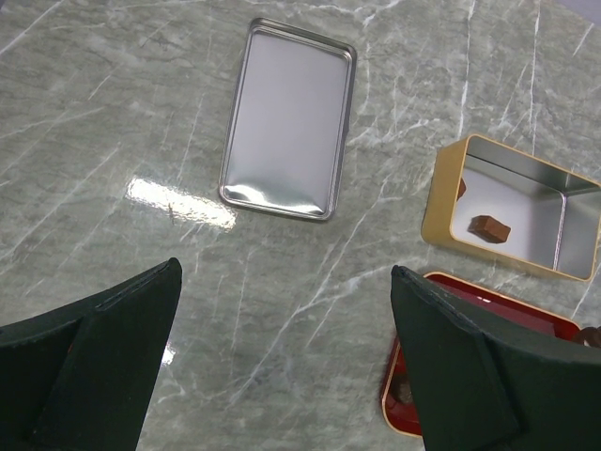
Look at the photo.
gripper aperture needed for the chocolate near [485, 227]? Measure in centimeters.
I'd say 2.6 cm.
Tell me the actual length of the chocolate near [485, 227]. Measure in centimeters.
4.2 cm.
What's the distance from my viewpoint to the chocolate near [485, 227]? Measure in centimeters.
It's about 41.0 cm away.
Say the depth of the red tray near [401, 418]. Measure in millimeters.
It's roughly 380 mm from the lens.
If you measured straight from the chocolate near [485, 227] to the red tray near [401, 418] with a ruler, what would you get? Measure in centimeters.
Just about 22.5 cm.
